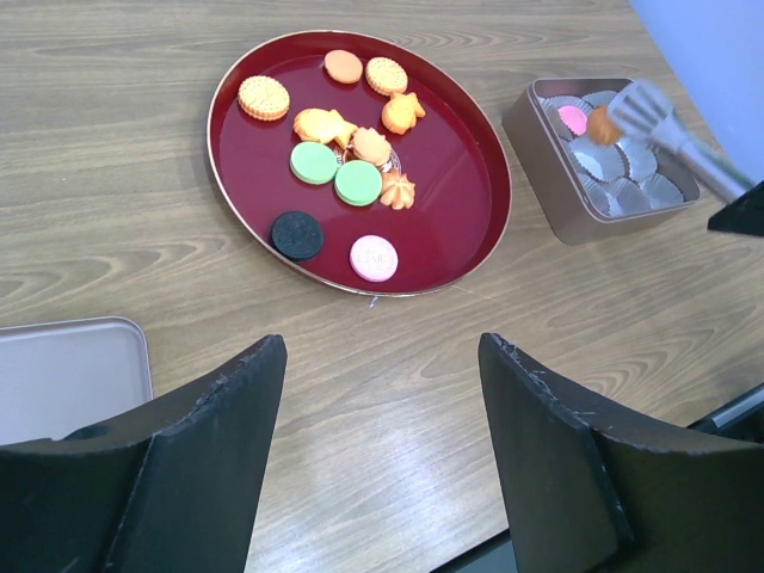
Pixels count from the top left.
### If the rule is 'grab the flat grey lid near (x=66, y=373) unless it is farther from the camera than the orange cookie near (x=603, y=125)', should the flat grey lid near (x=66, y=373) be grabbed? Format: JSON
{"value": "yes"}

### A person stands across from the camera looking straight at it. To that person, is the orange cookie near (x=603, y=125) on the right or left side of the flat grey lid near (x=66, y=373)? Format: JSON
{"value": "left"}

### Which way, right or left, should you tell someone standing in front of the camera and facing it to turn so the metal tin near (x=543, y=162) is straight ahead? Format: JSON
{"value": "left"}

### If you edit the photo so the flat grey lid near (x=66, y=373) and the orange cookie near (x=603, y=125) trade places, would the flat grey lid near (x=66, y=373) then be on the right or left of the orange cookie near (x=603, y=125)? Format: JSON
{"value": "right"}

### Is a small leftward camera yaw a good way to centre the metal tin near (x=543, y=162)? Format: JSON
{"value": "no"}

